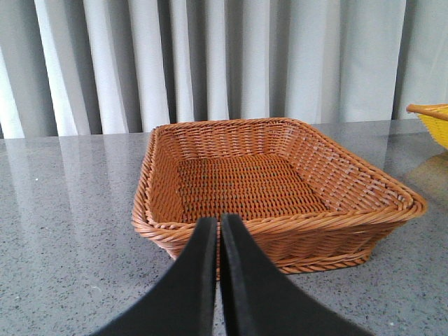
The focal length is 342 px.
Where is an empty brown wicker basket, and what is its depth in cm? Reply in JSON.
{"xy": [280, 227], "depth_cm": 24.9}
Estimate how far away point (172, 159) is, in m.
0.512
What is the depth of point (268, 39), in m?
0.706
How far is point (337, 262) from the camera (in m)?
0.306
